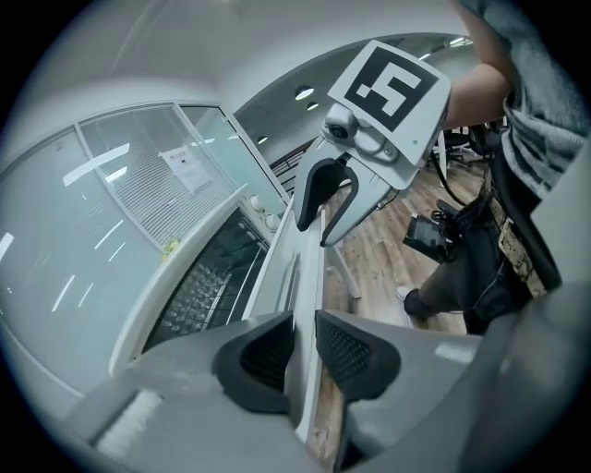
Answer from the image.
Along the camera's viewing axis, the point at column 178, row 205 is 90.0 centimetres out.
